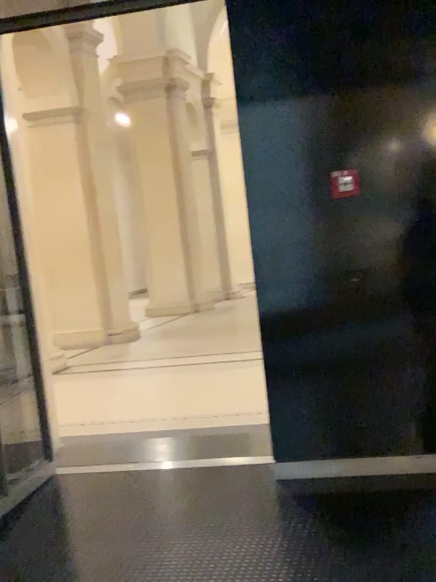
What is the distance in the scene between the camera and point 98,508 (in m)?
4.29

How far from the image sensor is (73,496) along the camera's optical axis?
4486 mm

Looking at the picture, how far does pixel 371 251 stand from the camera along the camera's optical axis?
14.1 feet

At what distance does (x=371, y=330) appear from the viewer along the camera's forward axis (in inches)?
170

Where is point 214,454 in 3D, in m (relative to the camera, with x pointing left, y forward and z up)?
(0.02, 4.93, -0.92)

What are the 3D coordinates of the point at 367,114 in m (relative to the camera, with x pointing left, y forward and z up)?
(-0.72, 4.25, 0.84)

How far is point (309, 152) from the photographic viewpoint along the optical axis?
170 inches

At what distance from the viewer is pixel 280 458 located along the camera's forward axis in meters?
4.51

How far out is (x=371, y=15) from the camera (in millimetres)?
4199

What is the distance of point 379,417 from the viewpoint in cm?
434

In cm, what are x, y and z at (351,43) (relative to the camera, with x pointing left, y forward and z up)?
(-63, 424, 117)

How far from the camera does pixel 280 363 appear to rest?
14.4 feet
